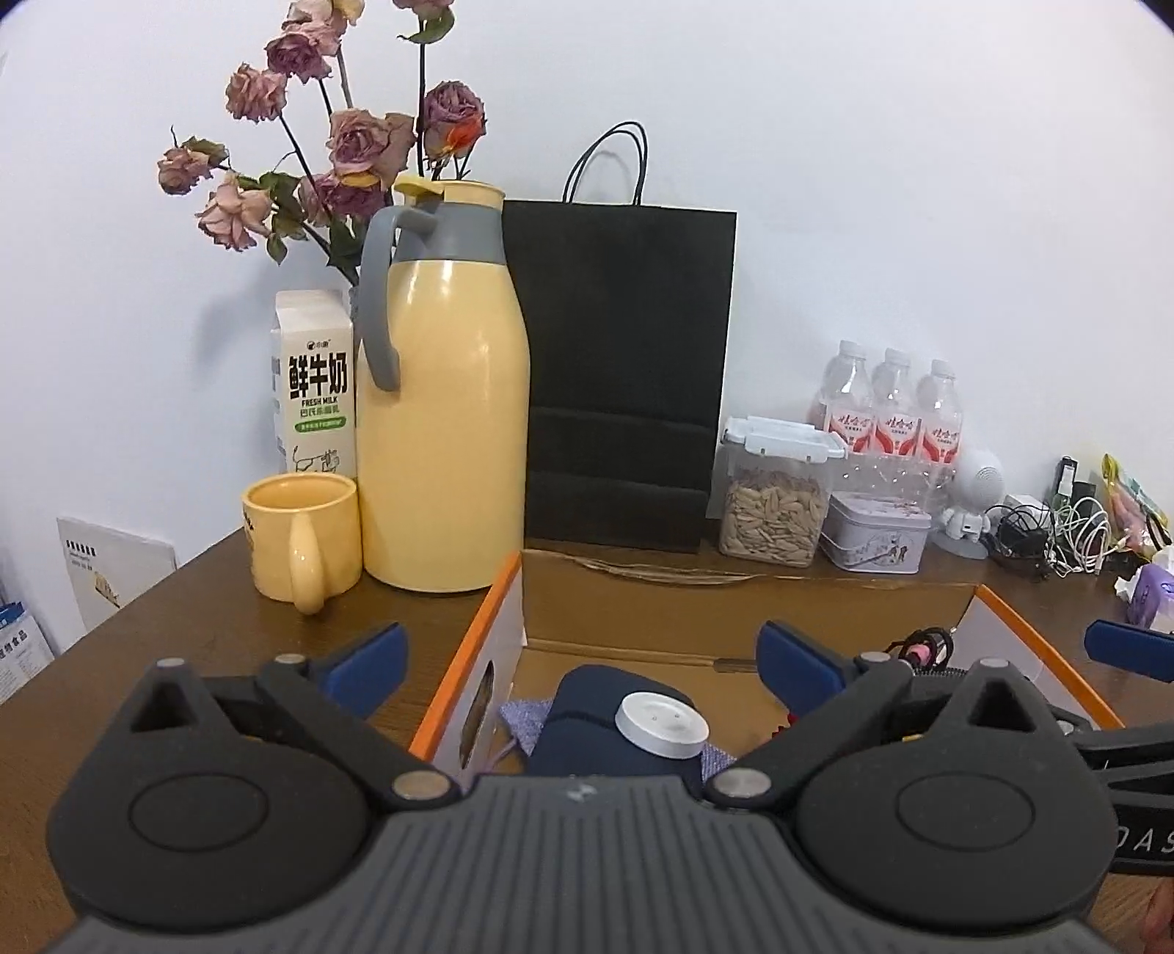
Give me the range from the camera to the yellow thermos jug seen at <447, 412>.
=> 37.7 centimetres
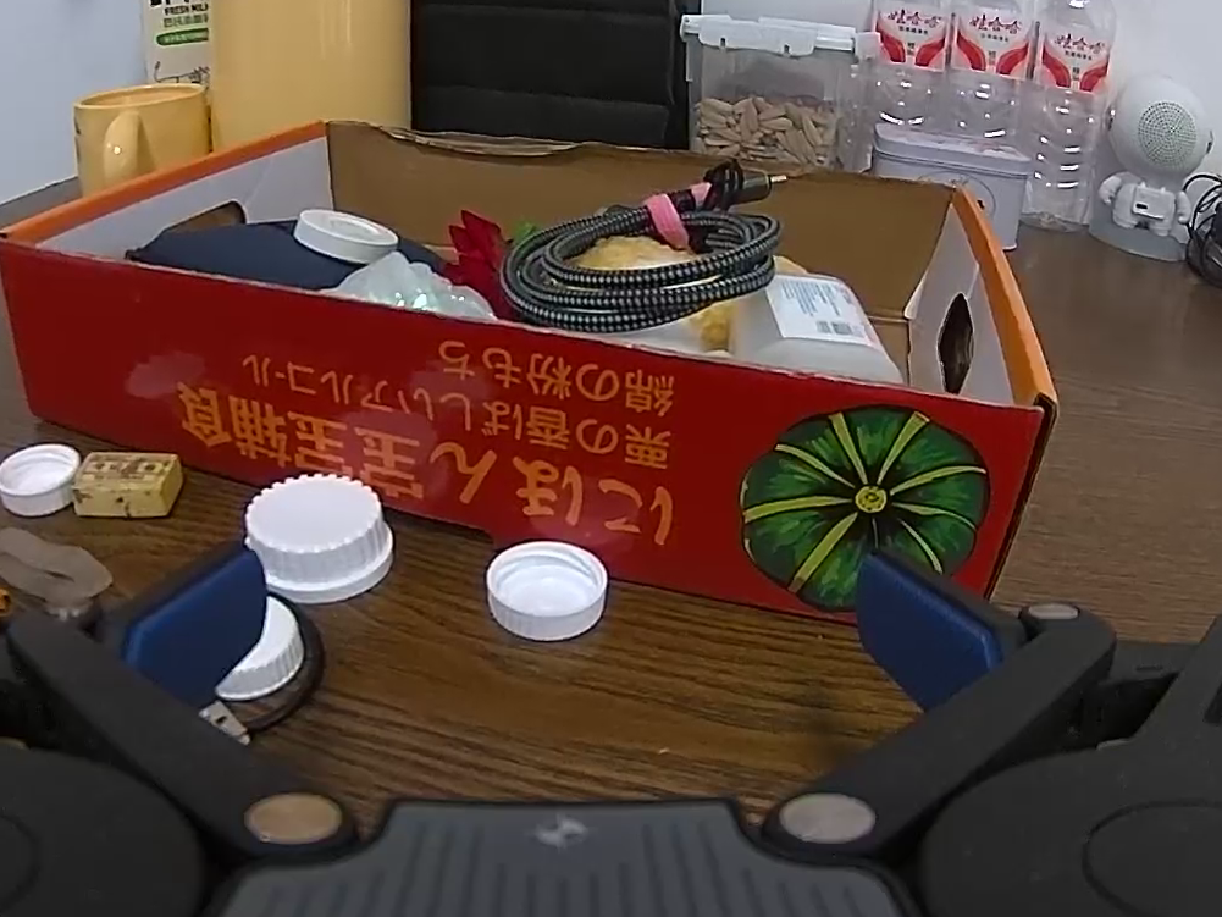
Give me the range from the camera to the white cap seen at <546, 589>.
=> 22.1 centimetres
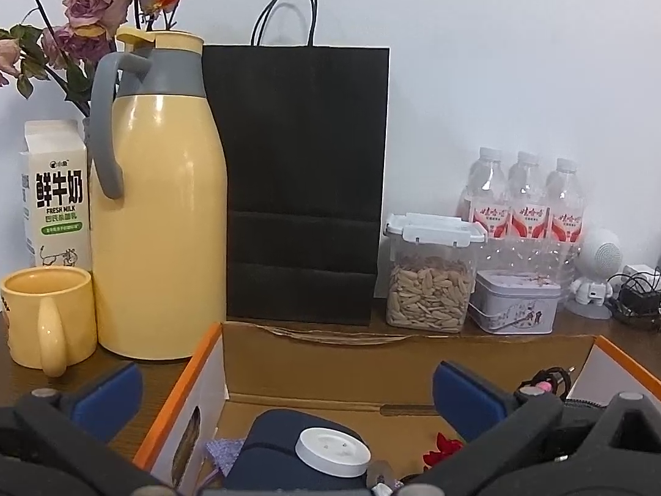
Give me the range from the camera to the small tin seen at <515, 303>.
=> 51.0 centimetres
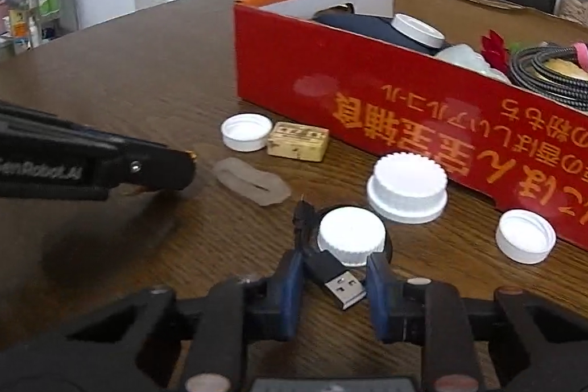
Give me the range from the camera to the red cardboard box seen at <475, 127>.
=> 19.8 centimetres
